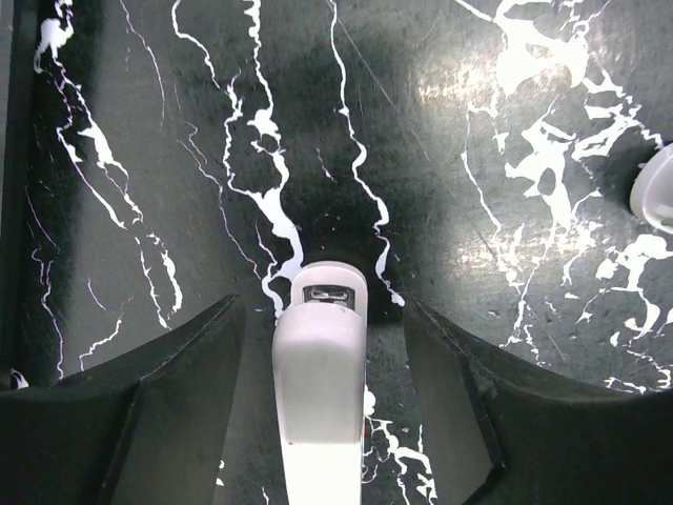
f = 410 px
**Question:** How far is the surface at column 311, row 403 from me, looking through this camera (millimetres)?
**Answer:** 128 millimetres

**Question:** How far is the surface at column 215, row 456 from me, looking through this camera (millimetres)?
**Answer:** 110 millimetres

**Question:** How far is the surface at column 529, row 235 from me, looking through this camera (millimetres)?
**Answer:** 151 millimetres

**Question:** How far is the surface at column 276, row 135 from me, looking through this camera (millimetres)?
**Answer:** 149 millimetres

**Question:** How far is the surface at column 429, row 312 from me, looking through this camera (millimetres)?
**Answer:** 123 millimetres

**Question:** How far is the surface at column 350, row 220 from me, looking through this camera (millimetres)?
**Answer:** 157 millimetres

